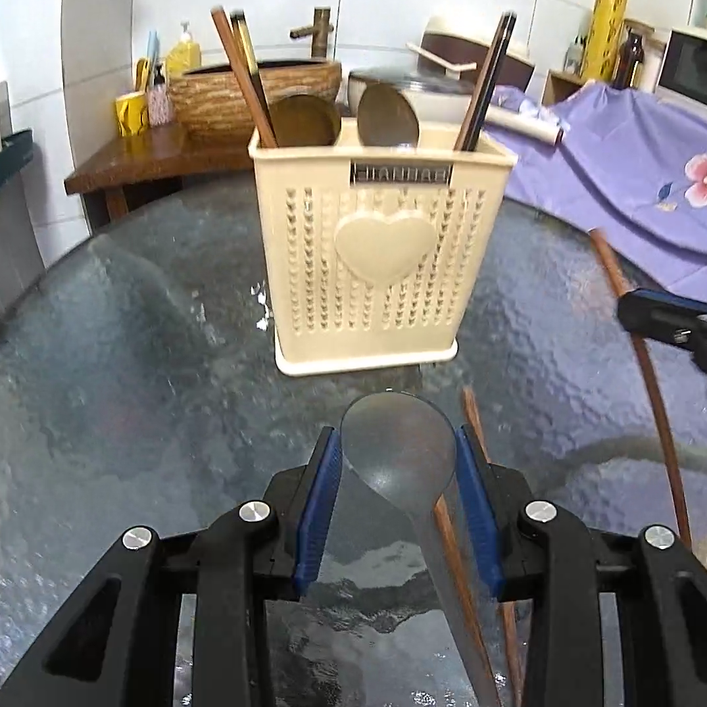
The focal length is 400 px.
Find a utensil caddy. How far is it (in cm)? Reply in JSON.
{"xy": [383, 256], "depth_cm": 22.5}
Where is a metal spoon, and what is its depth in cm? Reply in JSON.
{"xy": [398, 448], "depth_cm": 12.9}
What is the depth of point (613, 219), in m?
0.69
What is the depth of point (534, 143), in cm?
73.0
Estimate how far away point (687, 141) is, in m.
0.66
